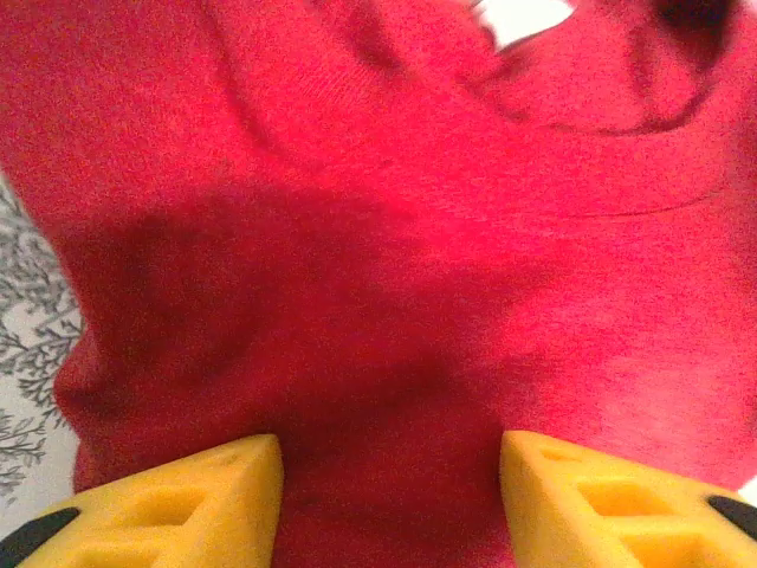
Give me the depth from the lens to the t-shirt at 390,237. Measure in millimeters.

101 mm

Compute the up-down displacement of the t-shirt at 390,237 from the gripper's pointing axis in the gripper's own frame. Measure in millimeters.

37 mm up

